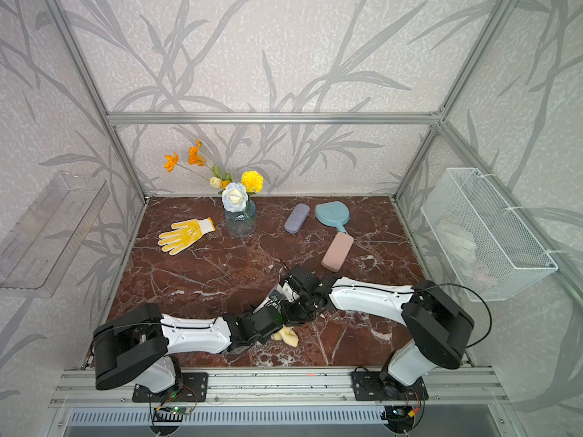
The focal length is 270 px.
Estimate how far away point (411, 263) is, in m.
1.012
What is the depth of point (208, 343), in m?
0.550
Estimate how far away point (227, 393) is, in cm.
74.4
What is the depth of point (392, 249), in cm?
105.5
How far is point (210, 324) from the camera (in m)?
0.565
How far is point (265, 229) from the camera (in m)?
1.111
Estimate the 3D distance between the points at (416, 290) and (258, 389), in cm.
53.0
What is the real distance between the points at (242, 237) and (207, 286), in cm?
24.3
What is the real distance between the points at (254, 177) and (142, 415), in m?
0.734
